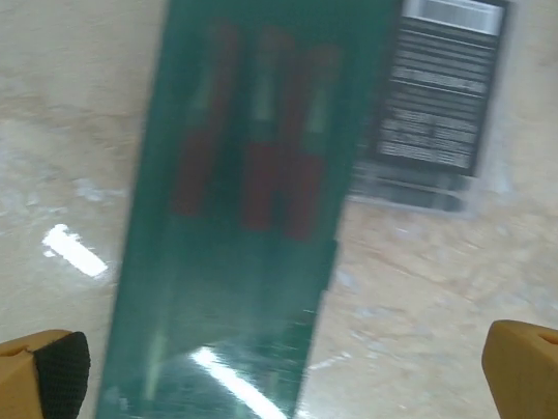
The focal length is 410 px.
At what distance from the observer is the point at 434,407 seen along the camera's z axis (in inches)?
7.16

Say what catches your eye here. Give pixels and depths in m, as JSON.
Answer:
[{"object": "pencil case", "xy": [248, 210], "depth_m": 0.133}, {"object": "thin dark book", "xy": [435, 127], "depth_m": 0.160}]

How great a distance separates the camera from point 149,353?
13.5cm

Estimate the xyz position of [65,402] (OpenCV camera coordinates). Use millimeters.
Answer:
(-46, 42, 88)

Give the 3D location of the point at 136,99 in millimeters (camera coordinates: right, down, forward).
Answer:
(-52, -40, 146)

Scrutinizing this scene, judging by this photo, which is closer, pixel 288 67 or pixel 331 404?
pixel 288 67

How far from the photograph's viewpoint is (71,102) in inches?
5.66

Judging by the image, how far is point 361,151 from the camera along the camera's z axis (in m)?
0.157

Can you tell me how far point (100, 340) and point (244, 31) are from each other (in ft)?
0.416

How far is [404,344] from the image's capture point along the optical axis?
175 mm

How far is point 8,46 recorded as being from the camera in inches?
5.45

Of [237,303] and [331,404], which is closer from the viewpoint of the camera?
[237,303]

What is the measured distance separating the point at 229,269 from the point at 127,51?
0.282ft

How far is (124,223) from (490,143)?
149 mm

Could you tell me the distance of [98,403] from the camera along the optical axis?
0.137 metres

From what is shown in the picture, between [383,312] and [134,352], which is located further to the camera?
[383,312]

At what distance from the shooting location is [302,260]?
138mm

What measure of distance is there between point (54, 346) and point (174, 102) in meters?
0.077
